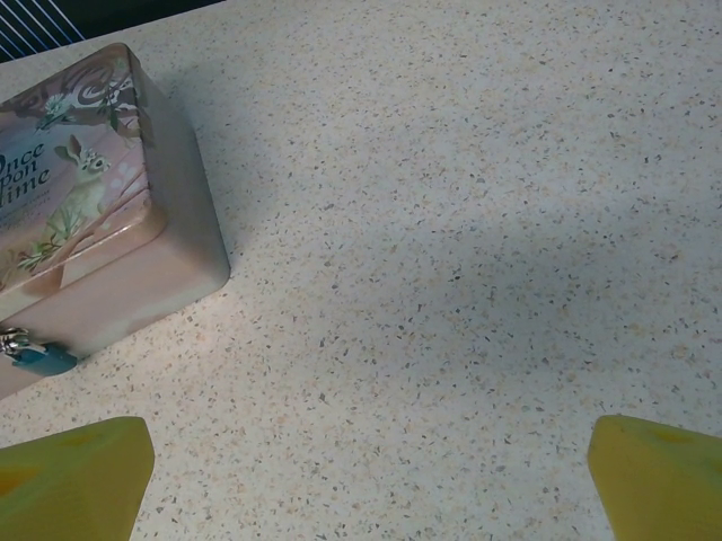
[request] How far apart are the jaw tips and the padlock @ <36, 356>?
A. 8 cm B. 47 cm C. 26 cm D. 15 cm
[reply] C. 26 cm
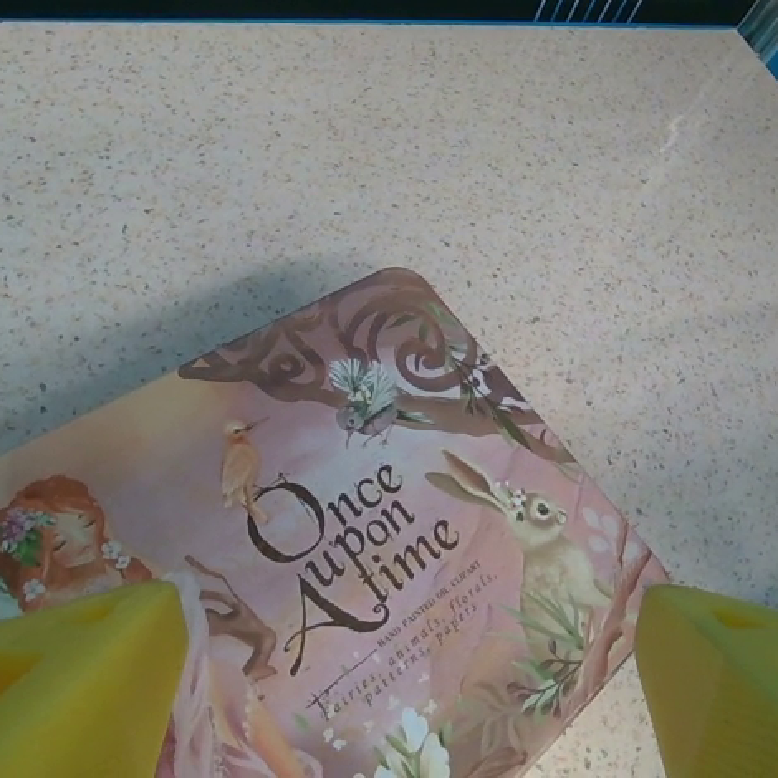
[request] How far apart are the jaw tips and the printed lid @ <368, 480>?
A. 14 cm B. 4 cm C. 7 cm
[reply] A. 14 cm
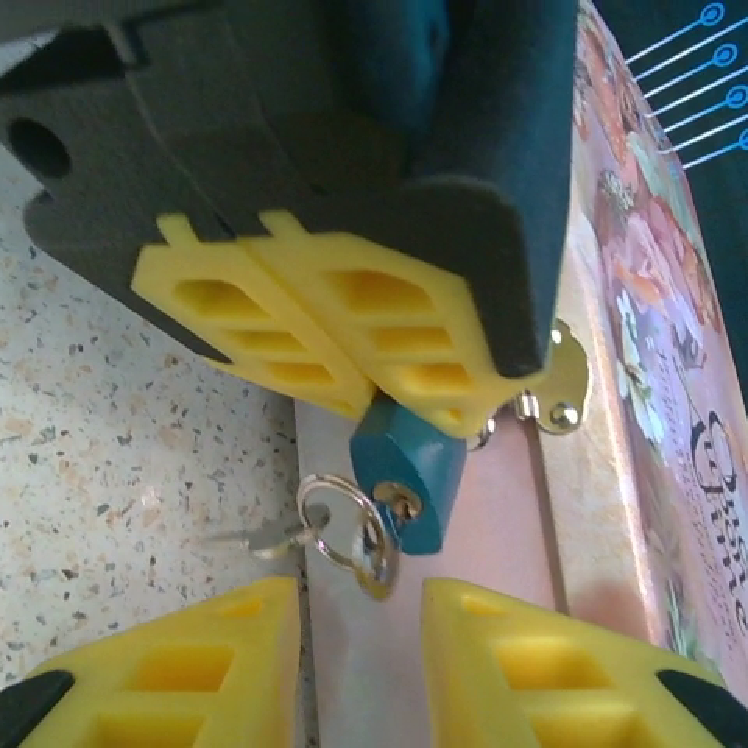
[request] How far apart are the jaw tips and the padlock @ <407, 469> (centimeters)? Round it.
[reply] 2 cm.
